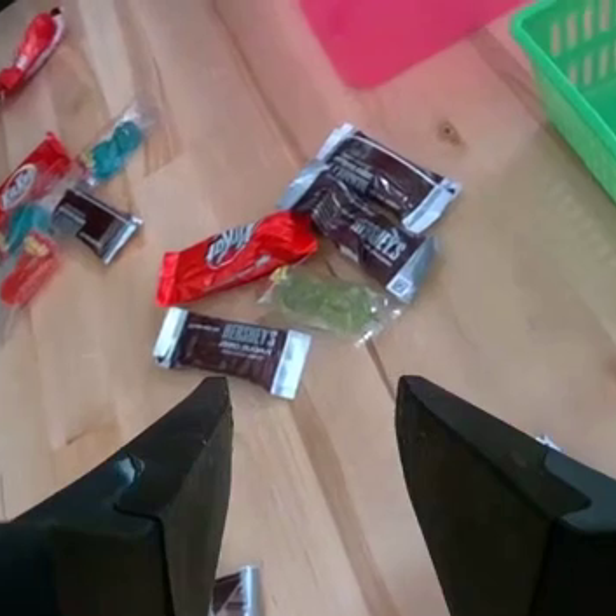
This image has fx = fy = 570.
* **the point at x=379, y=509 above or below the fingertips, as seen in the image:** below
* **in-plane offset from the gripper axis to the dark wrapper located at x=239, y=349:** 1.1 in to the left; 2.3 in down
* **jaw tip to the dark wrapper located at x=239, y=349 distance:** 6.5 in
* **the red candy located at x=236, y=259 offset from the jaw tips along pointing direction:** 7.0 in
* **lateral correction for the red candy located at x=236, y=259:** left
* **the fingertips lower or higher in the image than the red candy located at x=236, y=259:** lower
